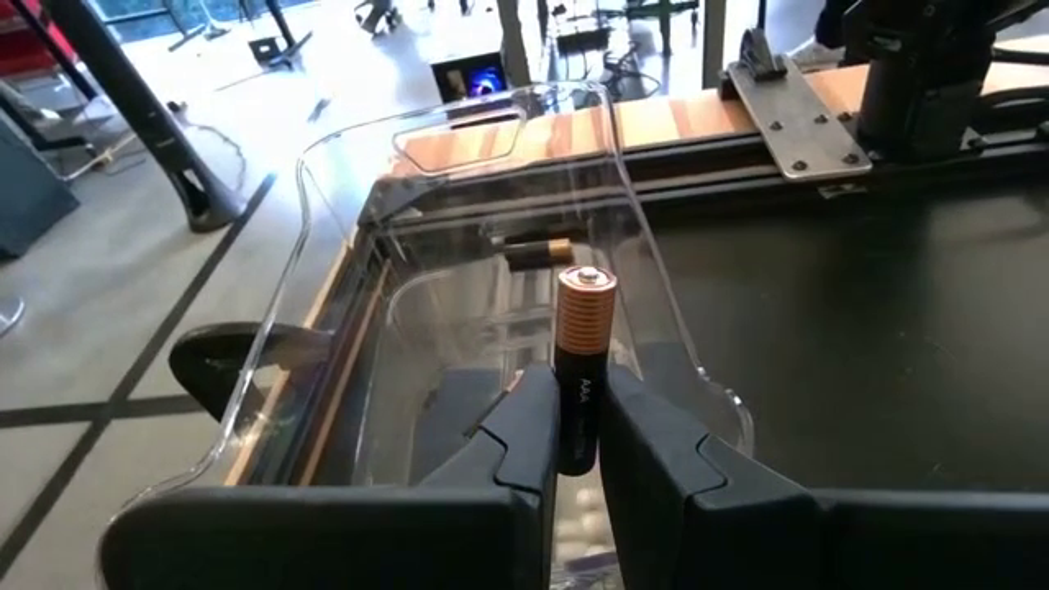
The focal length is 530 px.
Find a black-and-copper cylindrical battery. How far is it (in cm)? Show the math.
Location: (584, 281)
Endpoints: (572, 475), (589, 267)
Span in pixels = √((589 - 572)² + (475 - 267)²) = 209 px
Actual span ≈ 4.1 cm
Distance from the camera = focal length × actual span / span in pixels = 530 × 4.1 / 209 = 10.4 cm
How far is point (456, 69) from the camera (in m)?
1.70
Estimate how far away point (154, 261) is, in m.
2.25
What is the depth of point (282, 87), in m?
3.60
